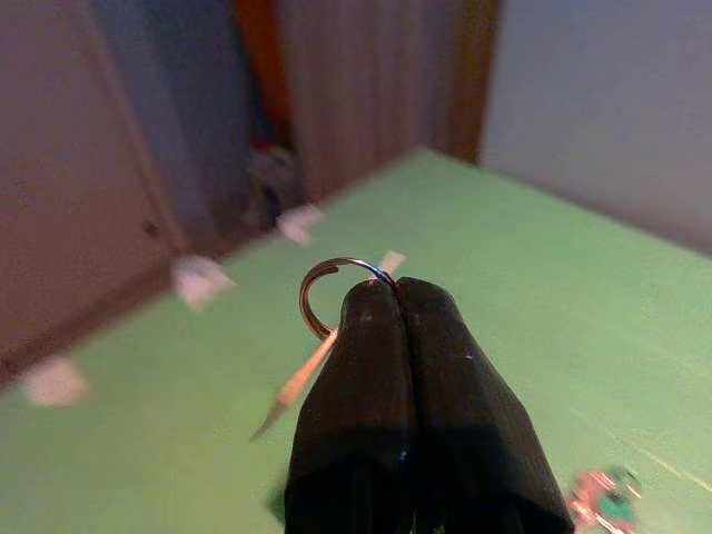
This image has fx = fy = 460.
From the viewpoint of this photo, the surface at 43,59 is 0.803 m away.
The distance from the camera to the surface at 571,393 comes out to 0.324 m.
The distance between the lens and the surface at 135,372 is 0.364 m.
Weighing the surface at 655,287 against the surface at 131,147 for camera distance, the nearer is the surface at 655,287.
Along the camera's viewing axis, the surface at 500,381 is 0.066 m out.
